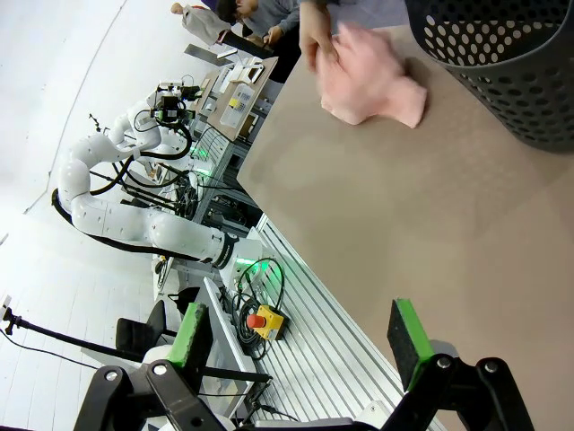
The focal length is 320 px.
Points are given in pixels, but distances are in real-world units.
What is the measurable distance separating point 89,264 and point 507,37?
4.11m

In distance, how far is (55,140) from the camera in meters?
2.98

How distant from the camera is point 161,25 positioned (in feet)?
9.35

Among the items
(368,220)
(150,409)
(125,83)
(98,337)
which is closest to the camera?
(150,409)

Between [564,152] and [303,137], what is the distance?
663mm

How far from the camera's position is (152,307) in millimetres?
3510

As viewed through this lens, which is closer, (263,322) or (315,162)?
(315,162)

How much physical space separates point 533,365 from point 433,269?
19.8 cm

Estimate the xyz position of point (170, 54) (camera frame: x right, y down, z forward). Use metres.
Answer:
(-1.275, -1.812, 3.035)

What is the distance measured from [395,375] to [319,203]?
39.3 cm

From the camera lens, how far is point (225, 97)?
7.319ft

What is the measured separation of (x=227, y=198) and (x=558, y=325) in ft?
7.43

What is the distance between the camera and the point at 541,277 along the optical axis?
288 mm

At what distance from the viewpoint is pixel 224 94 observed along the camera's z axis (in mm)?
2283

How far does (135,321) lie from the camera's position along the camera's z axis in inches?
118.61

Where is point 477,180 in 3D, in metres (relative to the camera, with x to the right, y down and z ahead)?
(0.267, -0.059, 0.402)

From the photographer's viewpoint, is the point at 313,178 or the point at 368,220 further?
the point at 313,178

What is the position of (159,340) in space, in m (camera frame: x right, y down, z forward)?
(-1.373, 1.264, 3.101)

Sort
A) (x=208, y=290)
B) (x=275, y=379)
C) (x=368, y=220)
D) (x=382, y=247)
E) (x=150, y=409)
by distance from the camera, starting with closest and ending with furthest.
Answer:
(x=150, y=409) → (x=382, y=247) → (x=368, y=220) → (x=275, y=379) → (x=208, y=290)

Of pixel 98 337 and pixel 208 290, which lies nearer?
pixel 208 290

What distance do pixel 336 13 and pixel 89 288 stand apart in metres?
4.14

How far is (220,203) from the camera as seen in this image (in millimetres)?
2370

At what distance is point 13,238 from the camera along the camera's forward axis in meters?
2.75
